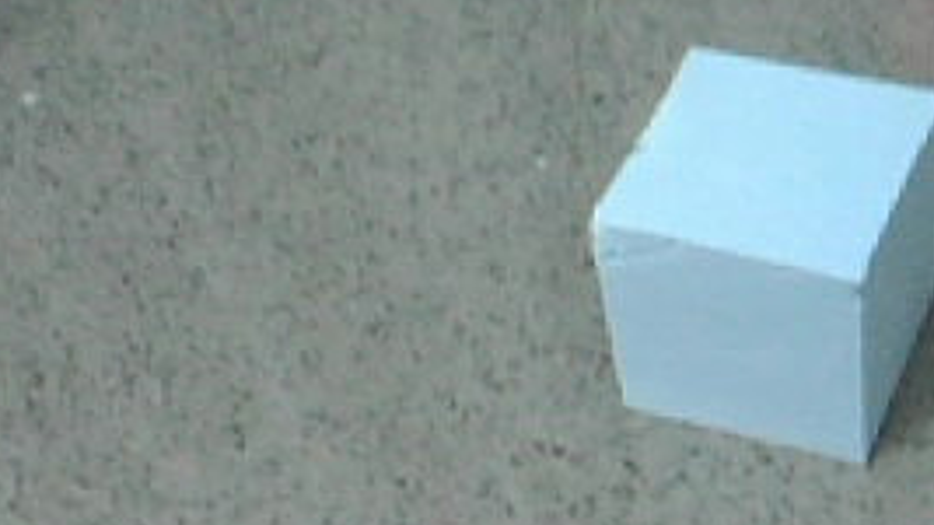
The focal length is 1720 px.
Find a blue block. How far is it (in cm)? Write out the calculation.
Location: (764, 236)
Endpoints: (721, 430), (807, 69)
Apparent size = √((807 − 721)² + (430 − 69)²) = 371 px
True size ≈ 8.2 cm
Depth = focal length × true size ÷ apparent size = 1720 × 8.2 ÷ 371 = 38.0 cm
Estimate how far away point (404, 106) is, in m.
0.474
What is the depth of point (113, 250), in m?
0.444
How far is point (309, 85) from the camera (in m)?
0.481
